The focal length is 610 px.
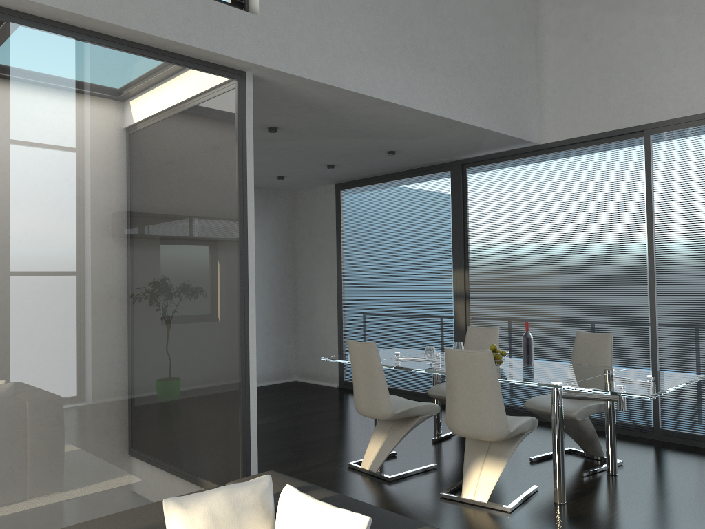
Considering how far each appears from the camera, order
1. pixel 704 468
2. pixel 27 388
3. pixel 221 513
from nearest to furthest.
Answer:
pixel 221 513, pixel 27 388, pixel 704 468

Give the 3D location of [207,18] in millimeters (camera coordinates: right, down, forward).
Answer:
(-817, -1388, 3443)

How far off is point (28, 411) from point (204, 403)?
938 millimetres

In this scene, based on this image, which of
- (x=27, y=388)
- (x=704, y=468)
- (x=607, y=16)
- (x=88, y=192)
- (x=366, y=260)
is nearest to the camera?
(x=27, y=388)

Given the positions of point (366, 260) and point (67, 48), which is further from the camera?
point (366, 260)

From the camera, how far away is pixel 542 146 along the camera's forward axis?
19.6 feet

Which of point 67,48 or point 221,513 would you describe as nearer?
point 221,513

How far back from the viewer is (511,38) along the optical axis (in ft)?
18.6

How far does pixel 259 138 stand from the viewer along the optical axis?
5515mm

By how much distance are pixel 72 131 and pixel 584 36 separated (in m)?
4.64

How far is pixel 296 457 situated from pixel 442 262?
2.91m

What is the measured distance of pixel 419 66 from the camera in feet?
15.5

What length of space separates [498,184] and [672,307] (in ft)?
6.76

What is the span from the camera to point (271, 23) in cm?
375

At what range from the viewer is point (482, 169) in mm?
6495

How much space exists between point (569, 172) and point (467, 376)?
2.90 metres

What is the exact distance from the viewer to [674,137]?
5.10 metres

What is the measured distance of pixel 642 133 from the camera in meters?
5.31

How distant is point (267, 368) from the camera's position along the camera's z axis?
8.38 m

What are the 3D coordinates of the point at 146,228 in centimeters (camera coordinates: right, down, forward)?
(-112, -20, 332)

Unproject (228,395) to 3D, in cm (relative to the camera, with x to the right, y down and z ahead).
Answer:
(-74, 78, 363)

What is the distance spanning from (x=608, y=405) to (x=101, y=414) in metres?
3.30

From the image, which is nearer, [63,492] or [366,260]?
[63,492]
